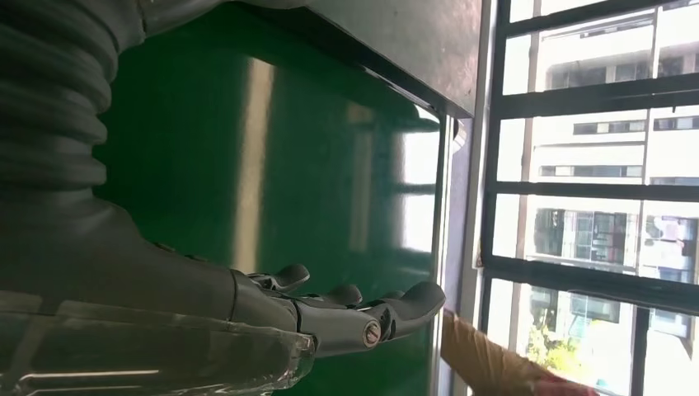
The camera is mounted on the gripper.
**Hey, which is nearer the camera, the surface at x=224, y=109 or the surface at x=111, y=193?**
I'd say the surface at x=111, y=193.

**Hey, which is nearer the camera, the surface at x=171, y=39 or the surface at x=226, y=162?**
I'd say the surface at x=171, y=39.

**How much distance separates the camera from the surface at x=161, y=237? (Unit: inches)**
12.4 inches or so.

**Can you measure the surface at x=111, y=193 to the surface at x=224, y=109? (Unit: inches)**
About 5.0 inches, straight-line.

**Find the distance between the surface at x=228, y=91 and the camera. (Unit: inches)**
Roughly 14.1 inches.

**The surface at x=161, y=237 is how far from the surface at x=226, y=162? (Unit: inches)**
roughly 3.6 inches

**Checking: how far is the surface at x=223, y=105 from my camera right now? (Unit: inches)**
14.0 inches from the camera.

